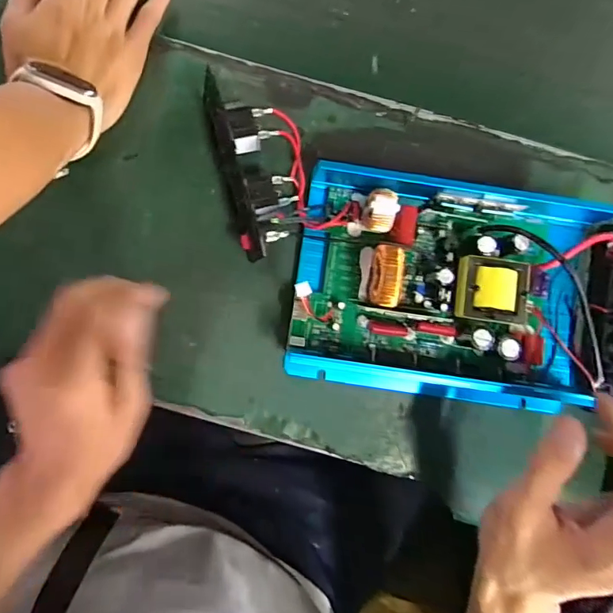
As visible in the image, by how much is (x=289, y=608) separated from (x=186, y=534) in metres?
0.113

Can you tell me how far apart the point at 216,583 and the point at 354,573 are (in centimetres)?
74.7

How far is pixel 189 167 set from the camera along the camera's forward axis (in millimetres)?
365

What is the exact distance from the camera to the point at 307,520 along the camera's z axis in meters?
0.513

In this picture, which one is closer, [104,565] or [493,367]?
[493,367]

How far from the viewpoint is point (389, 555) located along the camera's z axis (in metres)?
1.014

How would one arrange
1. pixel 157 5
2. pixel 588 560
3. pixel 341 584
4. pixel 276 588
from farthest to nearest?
pixel 341 584 → pixel 276 588 → pixel 157 5 → pixel 588 560

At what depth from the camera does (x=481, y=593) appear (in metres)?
0.317

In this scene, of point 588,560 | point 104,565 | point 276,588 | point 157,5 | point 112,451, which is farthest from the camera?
point 276,588

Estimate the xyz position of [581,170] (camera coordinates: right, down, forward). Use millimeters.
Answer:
(218, -110, 377)

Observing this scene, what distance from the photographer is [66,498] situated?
29.7 centimetres

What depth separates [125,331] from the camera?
28.1 centimetres

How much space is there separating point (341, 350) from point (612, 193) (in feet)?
0.888

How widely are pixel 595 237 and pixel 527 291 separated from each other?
6.7 centimetres

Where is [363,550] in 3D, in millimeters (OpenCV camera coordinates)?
(117, 509, 1049)

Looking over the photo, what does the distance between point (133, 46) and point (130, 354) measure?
238 millimetres

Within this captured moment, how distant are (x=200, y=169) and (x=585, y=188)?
31.6 centimetres

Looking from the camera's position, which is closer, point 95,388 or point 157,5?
point 95,388

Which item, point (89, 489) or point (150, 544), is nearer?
point (89, 489)

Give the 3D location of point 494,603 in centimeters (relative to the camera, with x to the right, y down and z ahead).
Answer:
(11.3, 17.8, 31.1)

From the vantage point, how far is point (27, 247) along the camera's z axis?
0.342 meters

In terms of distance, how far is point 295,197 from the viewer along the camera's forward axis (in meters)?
0.359

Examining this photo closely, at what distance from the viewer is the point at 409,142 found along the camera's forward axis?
0.385 m
